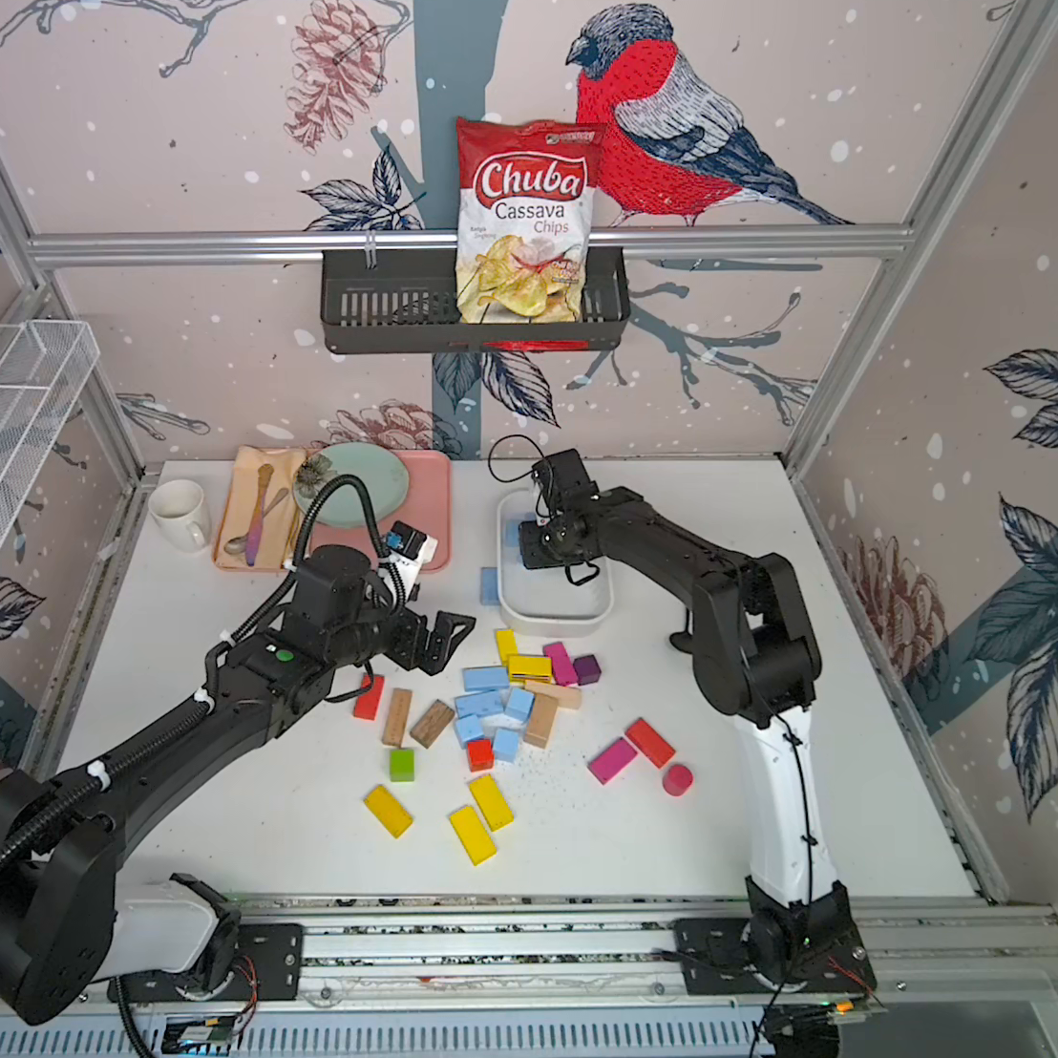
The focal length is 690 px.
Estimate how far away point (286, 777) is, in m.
0.882
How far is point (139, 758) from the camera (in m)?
0.471
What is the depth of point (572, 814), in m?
0.847
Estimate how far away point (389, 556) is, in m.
0.696
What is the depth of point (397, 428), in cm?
121.8
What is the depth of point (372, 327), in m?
0.941
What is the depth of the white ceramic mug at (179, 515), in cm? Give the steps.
Physical size ~ 11.7 cm
Endpoints: (173, 478), (185, 552)
Apparent size = sqrt((185 - 173)**2 + (552 - 478)**2) = 75 px
Depth = focal length * physical size / apparent size = 690 * 11.7 / 75 = 107.6 cm
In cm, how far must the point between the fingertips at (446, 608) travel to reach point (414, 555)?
12.1
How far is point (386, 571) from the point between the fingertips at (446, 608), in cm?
14.3
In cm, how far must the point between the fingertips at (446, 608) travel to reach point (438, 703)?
18.1
